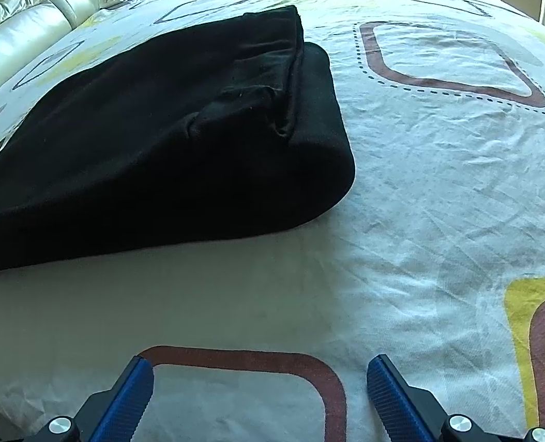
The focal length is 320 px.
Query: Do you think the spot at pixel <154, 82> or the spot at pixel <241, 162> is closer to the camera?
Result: The spot at pixel <241, 162> sits closer.
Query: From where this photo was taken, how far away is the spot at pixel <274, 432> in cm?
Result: About 8.9 cm.
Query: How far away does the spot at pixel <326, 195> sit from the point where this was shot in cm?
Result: Roughly 13.4 cm.
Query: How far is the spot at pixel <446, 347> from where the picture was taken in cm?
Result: Depth: 9.9 cm.
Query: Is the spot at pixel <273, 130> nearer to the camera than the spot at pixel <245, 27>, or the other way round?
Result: the spot at pixel <273, 130>
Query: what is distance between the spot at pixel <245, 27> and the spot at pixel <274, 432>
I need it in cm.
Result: Estimated: 22.9 cm.
